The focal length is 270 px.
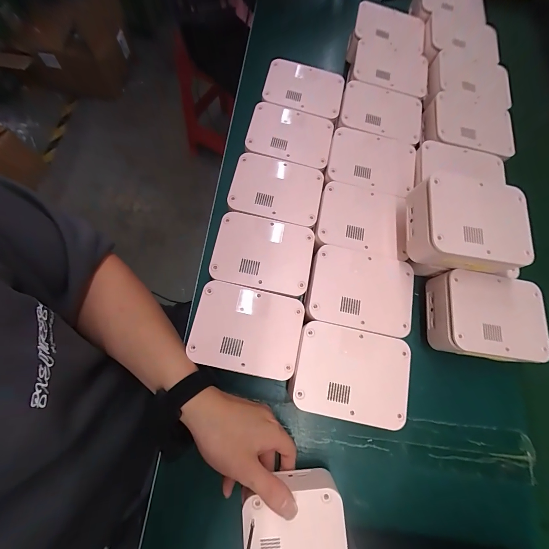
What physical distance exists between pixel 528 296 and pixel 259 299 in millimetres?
331

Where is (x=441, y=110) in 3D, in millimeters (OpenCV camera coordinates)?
(249, -245, 401)

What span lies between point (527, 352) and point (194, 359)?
0.383 m

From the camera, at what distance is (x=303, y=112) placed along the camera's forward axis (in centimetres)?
42.7

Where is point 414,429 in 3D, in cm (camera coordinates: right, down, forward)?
(17.2, 19.0, 33.0)

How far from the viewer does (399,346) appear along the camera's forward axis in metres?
0.314

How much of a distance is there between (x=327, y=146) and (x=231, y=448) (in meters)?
0.424

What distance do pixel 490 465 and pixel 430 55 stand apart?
61.8 centimetres

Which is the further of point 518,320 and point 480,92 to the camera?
point 480,92

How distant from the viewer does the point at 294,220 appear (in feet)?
1.208

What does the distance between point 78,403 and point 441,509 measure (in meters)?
0.399

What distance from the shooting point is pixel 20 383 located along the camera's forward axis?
0.184 m

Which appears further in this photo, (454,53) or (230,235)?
(454,53)

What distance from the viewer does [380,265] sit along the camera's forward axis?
342 mm

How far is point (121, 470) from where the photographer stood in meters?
0.306

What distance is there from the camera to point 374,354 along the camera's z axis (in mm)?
308

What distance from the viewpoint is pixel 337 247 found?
0.344 m

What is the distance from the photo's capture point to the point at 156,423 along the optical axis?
0.347 m

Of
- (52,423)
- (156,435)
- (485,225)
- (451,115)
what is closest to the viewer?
(52,423)

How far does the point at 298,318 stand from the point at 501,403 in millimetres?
282

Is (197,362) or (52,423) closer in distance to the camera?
(52,423)

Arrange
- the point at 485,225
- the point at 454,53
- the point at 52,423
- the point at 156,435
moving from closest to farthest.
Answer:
1. the point at 52,423
2. the point at 485,225
3. the point at 156,435
4. the point at 454,53

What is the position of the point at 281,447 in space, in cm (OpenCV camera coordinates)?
(0.8, 18.6, 28.8)
